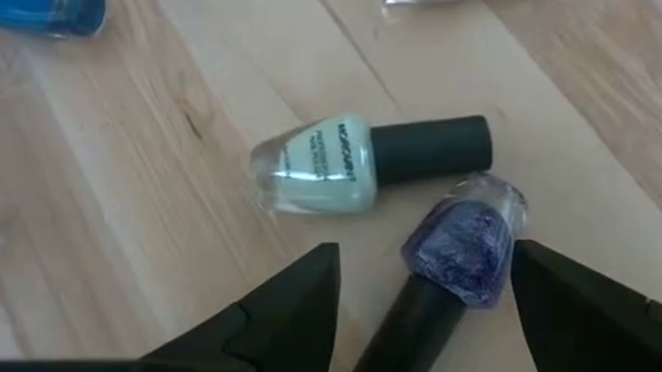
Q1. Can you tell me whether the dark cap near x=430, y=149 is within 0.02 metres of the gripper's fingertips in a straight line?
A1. No

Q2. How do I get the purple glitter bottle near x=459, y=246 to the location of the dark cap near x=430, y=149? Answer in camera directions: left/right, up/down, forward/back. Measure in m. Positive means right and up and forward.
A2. [-0.007, +0.024, +0.008]

